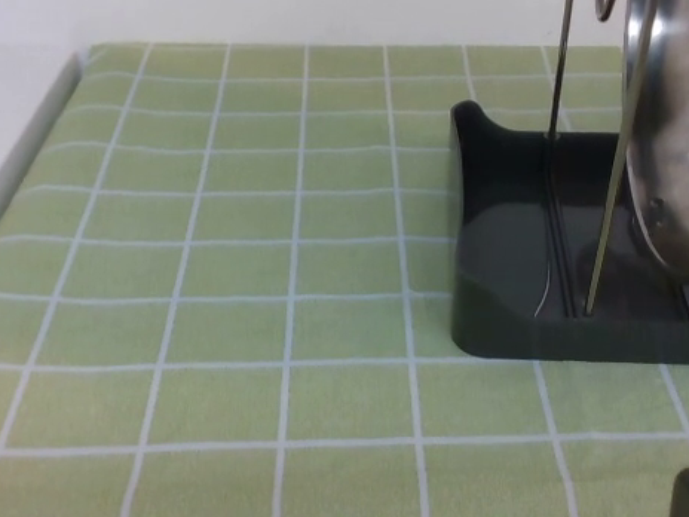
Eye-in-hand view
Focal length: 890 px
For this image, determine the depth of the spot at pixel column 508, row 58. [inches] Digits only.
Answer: 23.2
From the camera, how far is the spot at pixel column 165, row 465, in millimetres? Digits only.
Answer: 321
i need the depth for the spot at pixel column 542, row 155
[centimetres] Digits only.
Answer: 46.6
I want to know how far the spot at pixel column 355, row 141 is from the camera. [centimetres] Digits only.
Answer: 50.8
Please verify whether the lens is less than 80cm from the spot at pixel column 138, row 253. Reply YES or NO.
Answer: YES
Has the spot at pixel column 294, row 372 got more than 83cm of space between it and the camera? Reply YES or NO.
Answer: NO
